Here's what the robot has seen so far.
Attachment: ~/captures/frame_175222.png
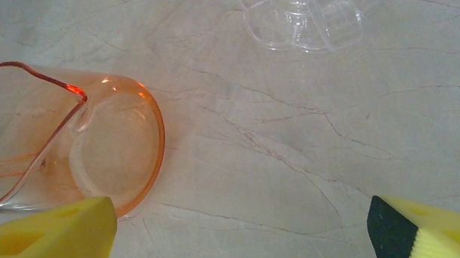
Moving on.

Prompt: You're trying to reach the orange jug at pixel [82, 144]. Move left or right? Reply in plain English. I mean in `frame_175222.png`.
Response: The lateral correction needed for the orange jug at pixel [82, 144] is to the left.

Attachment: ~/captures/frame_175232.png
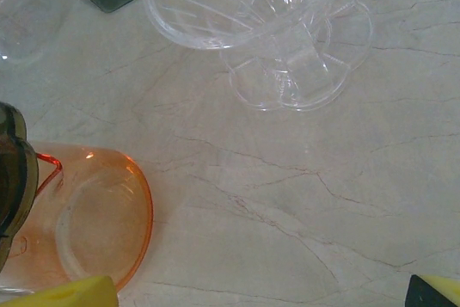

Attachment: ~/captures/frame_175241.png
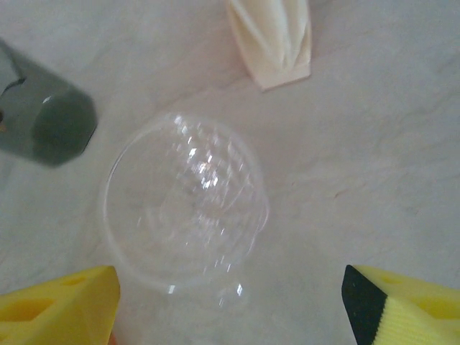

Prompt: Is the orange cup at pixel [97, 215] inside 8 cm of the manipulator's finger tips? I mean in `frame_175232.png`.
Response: nope

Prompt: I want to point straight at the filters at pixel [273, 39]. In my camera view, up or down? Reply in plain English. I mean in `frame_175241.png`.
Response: To aim directly at the filters at pixel [273, 39], the end effector must shift, in its own camera frame, up.

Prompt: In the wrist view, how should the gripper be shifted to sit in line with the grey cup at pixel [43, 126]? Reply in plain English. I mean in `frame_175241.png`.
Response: The gripper is lined up with the grey cup at pixel [43, 126] once it moves 16.3 cm left and 0.2 cm up.

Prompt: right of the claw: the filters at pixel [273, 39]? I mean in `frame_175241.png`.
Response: yep

